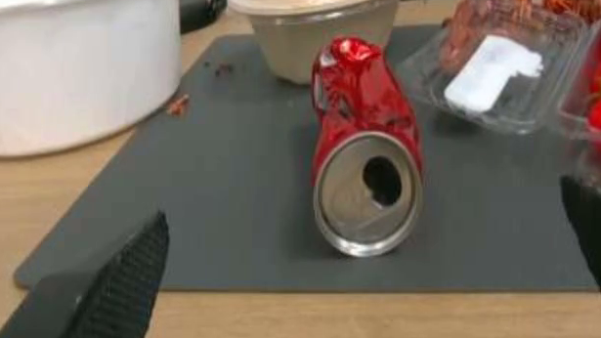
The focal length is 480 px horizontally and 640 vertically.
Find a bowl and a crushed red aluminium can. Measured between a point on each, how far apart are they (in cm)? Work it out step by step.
Bowl: pixel (44, 57), depth ≈ 33.5 cm
Crushed red aluminium can: pixel (366, 161), depth ≈ 22.9 cm
Difference across the image ≈ 22.4 cm
Depth difference = 33.5 − 22.9 = 10.6 cm
Distance = √(difference across the image² + depth difference²) = √(22.4² + 10.6²) = 24.8 cm
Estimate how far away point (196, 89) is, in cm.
45.8
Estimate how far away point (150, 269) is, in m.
0.110
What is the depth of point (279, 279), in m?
0.238
